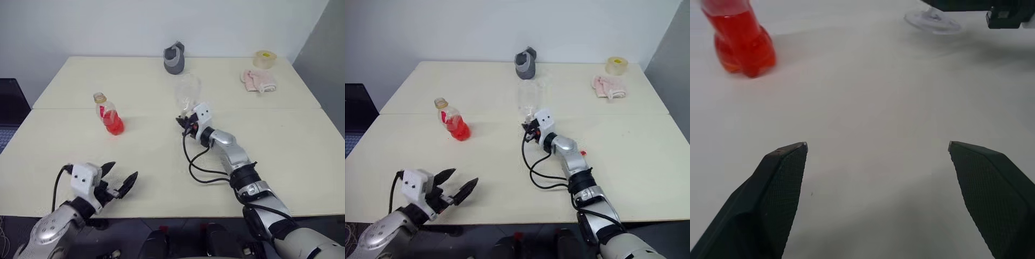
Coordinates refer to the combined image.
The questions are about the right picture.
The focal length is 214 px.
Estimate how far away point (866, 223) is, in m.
0.115
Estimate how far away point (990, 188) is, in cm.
7.2
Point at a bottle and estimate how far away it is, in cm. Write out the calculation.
Pixel: (738, 40)
Edge pixels: (714, 43), (763, 27)
Size in the image = √((763 - 714)² + (43 - 27)²) = 52 px
True size ≈ 4.9 cm
Distance = focal length · true size / size in the image = 214 · 4.9 / 52 = 20.2 cm
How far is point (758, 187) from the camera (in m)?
0.063
